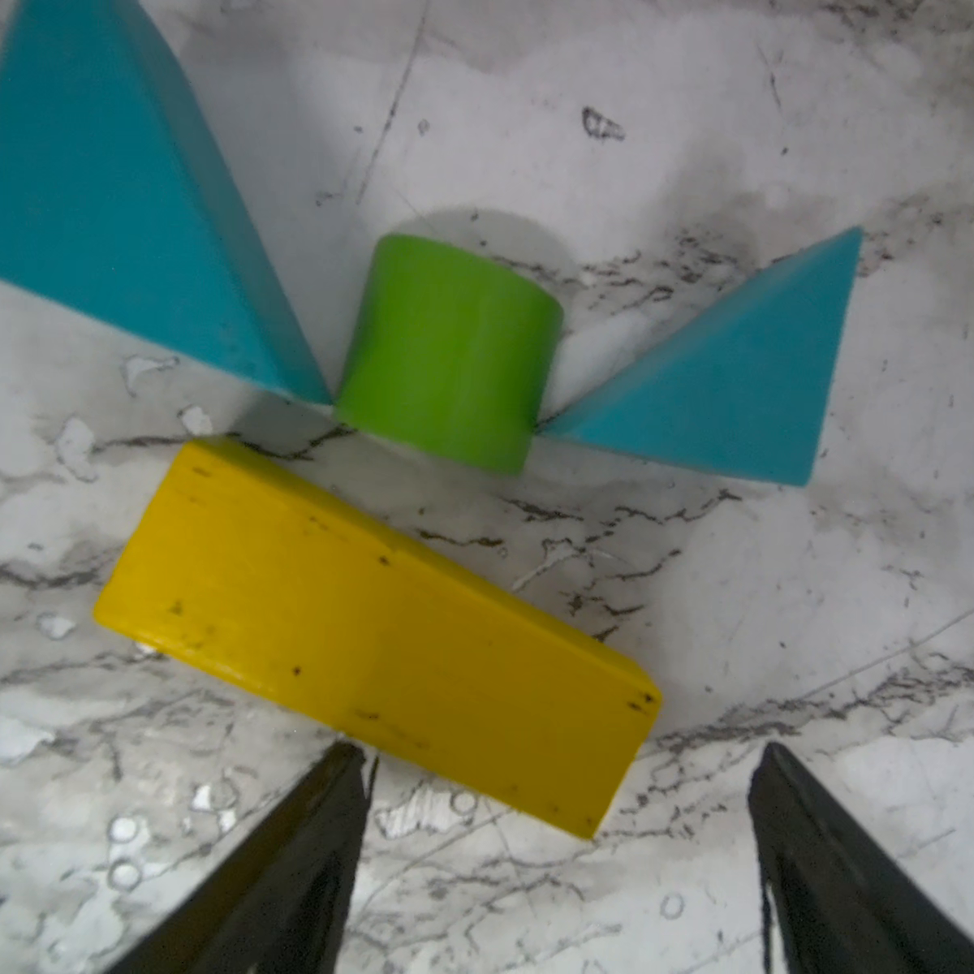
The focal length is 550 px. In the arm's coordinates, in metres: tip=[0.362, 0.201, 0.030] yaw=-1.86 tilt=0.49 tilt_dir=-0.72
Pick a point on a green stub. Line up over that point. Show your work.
Green stub: pixel (461, 326)
Going straight down, the gripper lands at: (569, 784)
Offset right in the picture ≈ -0.019 m
Offset up in the picture ≈ 0.073 m
Picture right, in the arm's axes = (cos(yaw), sin(yaw)) = (cos(-1.86), sin(-1.86)) = (-0.285, -0.958)
Picture up, in the arm's axes = (-sin(yaw), cos(yaw)) = (0.958, -0.285)
Move = offset right * picture right + offset up * picture up = -0.019 * (-0.285, -0.958) + 0.073 * (0.958, -0.285) = (0.075, -0.003) m
New position = tip + move = (0.362, 0.201) + (0.075, -0.003) = (0.437, 0.198) m
Length of the move = sqrt(0.075^2 + (-0.003)^2) = 0.075 m
Lined up before moving (within 0.02 m)? 0.075 >= 0.02, so no
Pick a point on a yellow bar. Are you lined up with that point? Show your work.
Yellow bar: pixel (260, 583)
Going straight down, the gripper lands at: (569, 784)
Offset right in the picture ≈ -0.049 m
Offset up in the picture ≈ 0.035 m
Picture right, in the arm's axes = (cos(yaw), sin(yaw)) = (cos(-1.86), sin(-1.86)) = (-0.285, -0.958)
Picture up, in the arm's axes = (-sin(yaw), cos(yaw)) = (0.958, -0.285)
Move = offset right * picture right + offset up * picture up = -0.049 * (-0.285, -0.958) + 0.035 * (0.958, -0.285) = (0.047, 0.037) m
New position = tip + move = (0.362, 0.201) + (0.047, 0.037) = (0.409, 0.238) m
Length of the move = sqrt(0.047^2 + 0.037^2) = 0.060 m
Lined up (within 0.02 m)? 0.060 >= 0.02, so no
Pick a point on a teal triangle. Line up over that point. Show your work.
Teal triangle: pixel (92, 208)
Going straight down, the gripper lands at: (569, 784)
Offset right in the picture ≈ -0.063 m
Offset up in the picture ≈ 0.081 m
Picture right, in the arm's axes = (cos(yaw), sin(yaw)) = (cos(-1.86), sin(-1.86)) = (-0.285, -0.958)
Picture up, in the arm's axes = (-sin(yaw), cos(yaw)) = (0.958, -0.285)
Move = offset right * picture right + offset up * picture up = -0.063 * (-0.285, -0.958) + 0.081 * (0.958, -0.285) = (0.096, 0.037) m
New position = tip + move = (0.362, 0.201) + (0.096, 0.037) = (0.458, 0.238) m
Length of the move = sqrt(0.096^2 + 0.037^2) = 0.103 m
Lined up before moving (within 0.02 m)? 0.103 >= 0.02, so no
